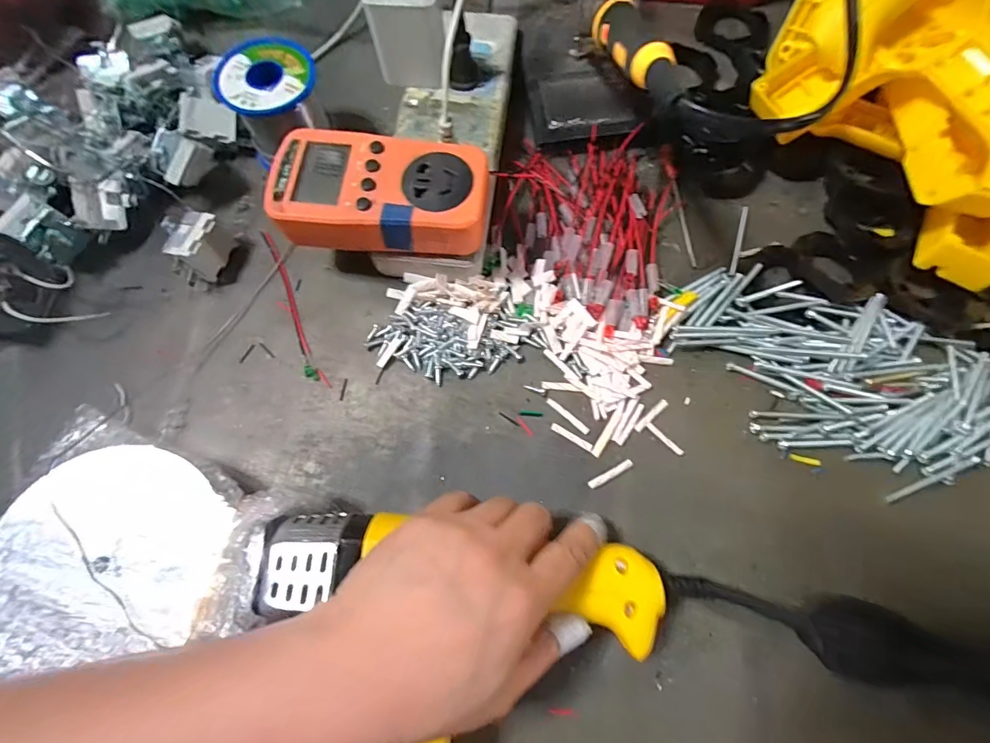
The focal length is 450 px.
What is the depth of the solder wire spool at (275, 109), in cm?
32.3
